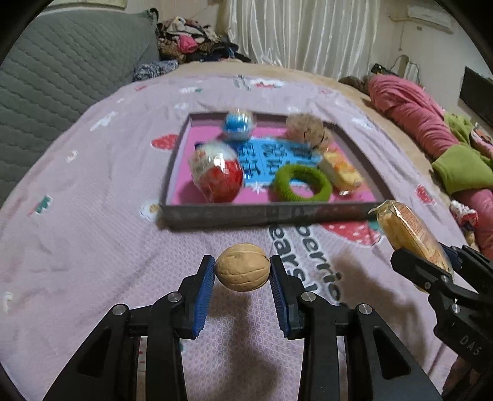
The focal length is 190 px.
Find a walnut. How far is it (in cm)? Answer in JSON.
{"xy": [242, 267], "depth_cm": 10.3}
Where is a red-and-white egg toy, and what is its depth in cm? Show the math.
Position in the image: (217, 174)
Edges: (192, 179), (239, 164)
Span in the image = √((239 − 192)² + (179 − 164)²) = 49 px
Actual span ≈ 4.9 cm
Depth = focal length × actual span ÷ span in the image = 190 × 4.9 ÷ 49 = 19.0 cm
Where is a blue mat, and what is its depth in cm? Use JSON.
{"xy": [271, 160], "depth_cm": 27.6}
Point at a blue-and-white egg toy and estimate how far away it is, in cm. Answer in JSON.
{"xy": [238, 125], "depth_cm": 27.1}
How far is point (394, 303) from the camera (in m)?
0.134
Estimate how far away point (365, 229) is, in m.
0.208
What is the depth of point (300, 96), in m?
0.512
